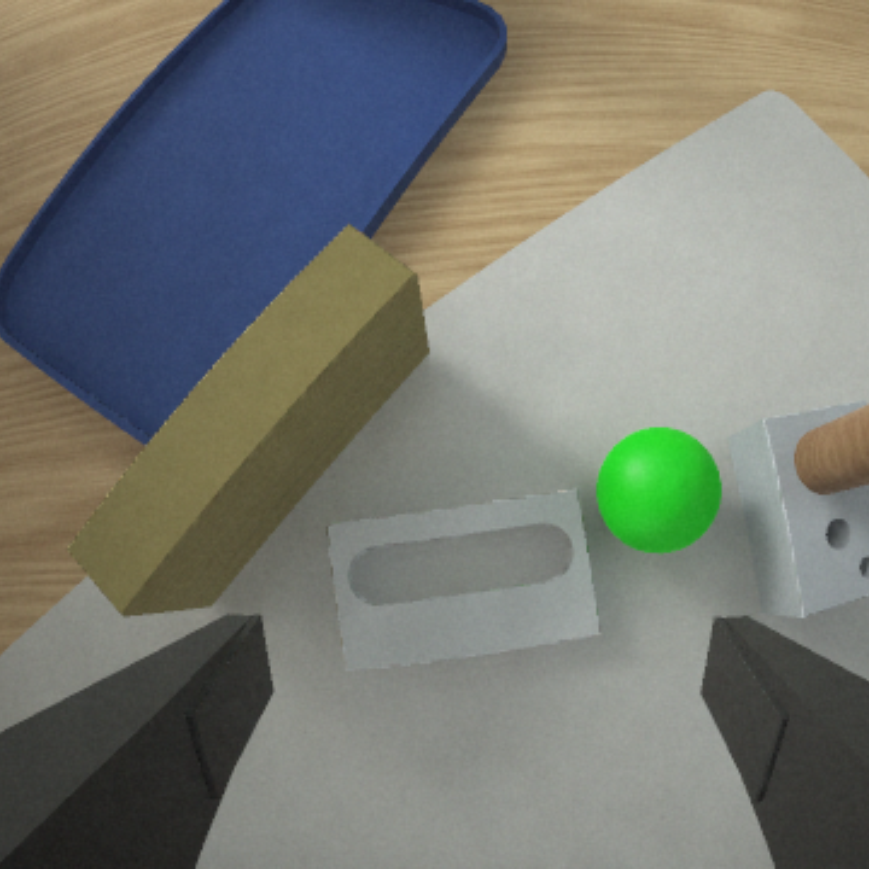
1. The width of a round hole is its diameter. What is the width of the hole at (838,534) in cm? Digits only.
1.1
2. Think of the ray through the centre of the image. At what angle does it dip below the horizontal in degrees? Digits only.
78
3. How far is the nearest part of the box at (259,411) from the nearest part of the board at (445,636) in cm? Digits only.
1.5
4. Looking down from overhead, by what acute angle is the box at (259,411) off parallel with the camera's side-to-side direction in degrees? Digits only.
49
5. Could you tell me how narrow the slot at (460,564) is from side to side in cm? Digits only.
2.0
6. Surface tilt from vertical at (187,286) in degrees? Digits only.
90
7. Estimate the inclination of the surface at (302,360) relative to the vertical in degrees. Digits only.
90
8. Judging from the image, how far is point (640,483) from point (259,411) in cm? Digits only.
11.4
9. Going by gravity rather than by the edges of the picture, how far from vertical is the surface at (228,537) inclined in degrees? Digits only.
0
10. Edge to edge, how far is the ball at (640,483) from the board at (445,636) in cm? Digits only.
0.6
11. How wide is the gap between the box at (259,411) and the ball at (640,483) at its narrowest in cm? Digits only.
7.5
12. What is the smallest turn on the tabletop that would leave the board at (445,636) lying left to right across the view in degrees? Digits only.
7
